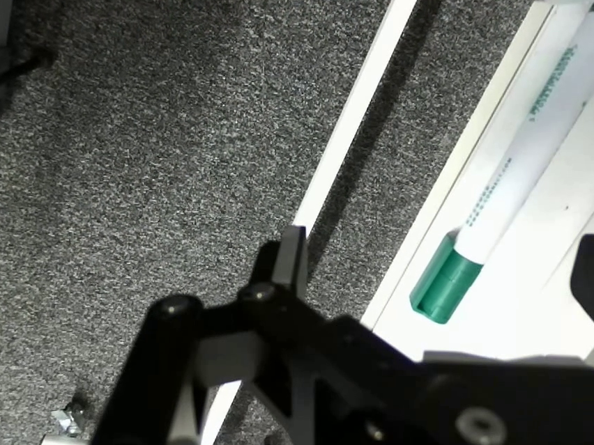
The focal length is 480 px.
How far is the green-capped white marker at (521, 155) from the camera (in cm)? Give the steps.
True size ≈ 1.6 cm
Endpoints: (509, 147), (543, 169)
Apparent size = sqrt((543 - 509)^2 + (169 - 147)^2) = 40 px
Depth = focal length * true size / apparent size = 480 * 1.6 / 40 = 19.2 cm
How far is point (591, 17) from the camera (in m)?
0.176
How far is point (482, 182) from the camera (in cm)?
20.5
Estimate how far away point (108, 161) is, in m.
0.827
